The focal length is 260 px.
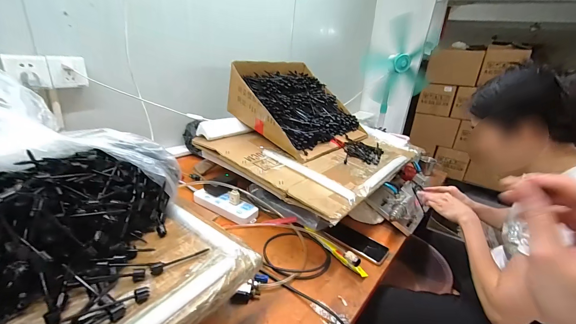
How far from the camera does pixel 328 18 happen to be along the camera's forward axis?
7.154 feet

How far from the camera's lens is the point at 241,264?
0.396 m

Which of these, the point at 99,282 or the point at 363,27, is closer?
the point at 99,282

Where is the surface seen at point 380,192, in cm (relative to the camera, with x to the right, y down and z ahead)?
(29.4, 9.5, 81.2)

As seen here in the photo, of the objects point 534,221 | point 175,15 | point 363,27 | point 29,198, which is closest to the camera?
point 534,221

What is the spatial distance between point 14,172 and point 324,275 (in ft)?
1.853

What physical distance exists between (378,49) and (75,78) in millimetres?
2210

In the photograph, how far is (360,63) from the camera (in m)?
2.349

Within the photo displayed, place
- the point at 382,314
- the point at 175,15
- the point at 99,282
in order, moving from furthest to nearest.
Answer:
the point at 175,15
the point at 382,314
the point at 99,282

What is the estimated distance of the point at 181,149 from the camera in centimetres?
107.5

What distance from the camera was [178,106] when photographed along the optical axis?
0.999 metres

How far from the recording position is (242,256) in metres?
0.414

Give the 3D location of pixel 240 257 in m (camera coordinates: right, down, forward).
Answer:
(-0.076, 0.152, 0.410)

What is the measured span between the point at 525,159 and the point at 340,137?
0.532 m

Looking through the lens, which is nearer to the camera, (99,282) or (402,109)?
(99,282)

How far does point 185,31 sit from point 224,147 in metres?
0.539

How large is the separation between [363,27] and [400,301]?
216.0 centimetres

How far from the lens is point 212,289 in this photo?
0.352 metres

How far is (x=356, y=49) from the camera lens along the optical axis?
2298 millimetres

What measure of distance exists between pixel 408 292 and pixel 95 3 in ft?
4.181

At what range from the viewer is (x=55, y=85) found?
71.9 centimetres

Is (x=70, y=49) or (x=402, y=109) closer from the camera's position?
(x=70, y=49)

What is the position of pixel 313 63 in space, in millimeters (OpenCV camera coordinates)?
(234, -908, 2357)
